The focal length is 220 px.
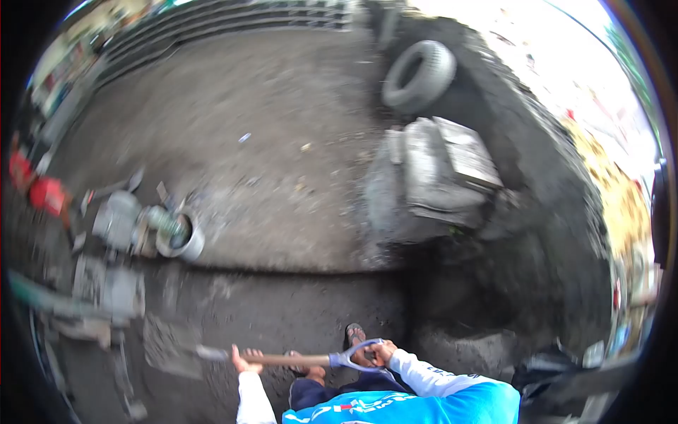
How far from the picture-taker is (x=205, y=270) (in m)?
1.219

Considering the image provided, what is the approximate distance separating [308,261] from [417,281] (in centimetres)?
67.2

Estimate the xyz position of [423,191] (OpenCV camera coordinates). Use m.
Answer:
(0.392, -0.104, 0.923)

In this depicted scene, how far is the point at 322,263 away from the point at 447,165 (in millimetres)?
817

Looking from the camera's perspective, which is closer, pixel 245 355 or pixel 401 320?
pixel 245 355

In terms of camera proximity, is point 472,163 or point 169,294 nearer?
point 472,163

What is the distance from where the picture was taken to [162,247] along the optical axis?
861 mm

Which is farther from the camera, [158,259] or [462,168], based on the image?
[158,259]

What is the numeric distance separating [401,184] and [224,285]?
4.003ft

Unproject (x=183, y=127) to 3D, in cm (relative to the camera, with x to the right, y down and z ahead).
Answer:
(-131.6, -74.6, 142.6)

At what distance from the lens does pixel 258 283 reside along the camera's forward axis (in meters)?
1.247

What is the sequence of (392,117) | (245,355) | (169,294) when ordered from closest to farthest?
1. (245,355)
2. (169,294)
3. (392,117)

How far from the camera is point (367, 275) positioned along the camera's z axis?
1340mm

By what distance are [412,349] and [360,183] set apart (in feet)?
3.450

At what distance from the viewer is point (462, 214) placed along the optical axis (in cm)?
89.7

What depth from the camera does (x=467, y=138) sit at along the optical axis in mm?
961

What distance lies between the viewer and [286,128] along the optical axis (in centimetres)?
161.3

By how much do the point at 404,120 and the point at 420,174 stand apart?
2.643 ft

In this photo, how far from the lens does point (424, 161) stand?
960mm

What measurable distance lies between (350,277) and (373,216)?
0.428 meters

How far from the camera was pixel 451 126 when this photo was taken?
987 millimetres

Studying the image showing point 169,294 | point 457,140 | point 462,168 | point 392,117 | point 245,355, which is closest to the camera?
point 245,355

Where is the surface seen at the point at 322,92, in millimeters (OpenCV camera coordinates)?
(-133, -1133, 1804)
